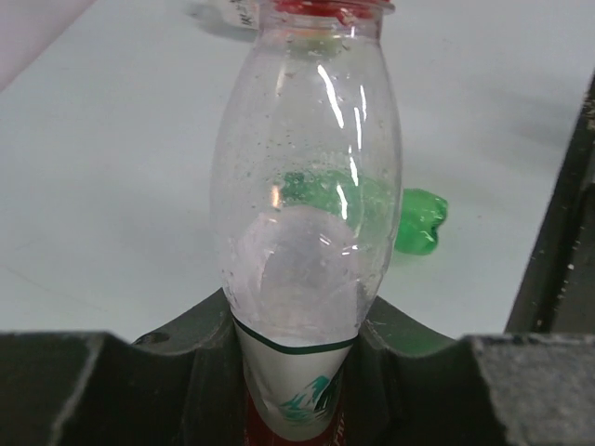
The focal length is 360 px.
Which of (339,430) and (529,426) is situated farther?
(339,430)

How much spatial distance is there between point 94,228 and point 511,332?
0.44 meters

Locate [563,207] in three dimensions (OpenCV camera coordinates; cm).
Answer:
(26.7, -1.8, 36.5)

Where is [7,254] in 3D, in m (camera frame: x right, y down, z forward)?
(-0.333, 0.032, 0.408)

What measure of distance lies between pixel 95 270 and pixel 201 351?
385mm

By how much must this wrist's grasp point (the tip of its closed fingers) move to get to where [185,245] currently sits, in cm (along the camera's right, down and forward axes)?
(-12.1, 0.4, 23.8)

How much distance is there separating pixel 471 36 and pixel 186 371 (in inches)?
21.24

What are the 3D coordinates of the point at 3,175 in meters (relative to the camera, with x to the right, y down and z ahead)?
(-0.376, -0.064, 0.455)

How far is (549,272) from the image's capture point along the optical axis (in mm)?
340

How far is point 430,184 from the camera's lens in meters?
0.39

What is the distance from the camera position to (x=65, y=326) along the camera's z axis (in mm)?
367

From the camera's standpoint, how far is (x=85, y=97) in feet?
1.62

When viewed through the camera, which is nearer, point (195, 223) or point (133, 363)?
point (133, 363)

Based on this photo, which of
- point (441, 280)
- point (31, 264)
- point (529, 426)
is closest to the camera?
point (529, 426)

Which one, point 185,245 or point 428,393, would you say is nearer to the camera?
point 428,393

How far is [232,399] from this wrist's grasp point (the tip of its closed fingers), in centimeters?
6.6

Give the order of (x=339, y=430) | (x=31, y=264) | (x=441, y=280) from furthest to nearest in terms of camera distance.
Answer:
(x=31, y=264), (x=441, y=280), (x=339, y=430)

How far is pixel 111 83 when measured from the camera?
0.50 metres

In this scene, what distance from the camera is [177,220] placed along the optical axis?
401 mm

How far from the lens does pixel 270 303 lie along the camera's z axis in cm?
7.8

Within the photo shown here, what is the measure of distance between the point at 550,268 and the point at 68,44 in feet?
2.28

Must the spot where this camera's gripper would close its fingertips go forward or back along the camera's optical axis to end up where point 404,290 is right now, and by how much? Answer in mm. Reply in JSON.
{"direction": "forward", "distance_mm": 196}

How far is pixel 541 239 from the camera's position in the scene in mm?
353

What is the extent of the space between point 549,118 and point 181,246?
430mm

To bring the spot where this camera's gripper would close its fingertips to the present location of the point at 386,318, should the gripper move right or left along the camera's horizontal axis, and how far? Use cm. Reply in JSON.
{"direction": "right", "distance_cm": 2.3}

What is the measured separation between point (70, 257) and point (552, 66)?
0.60 metres

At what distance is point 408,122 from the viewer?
1.377 feet
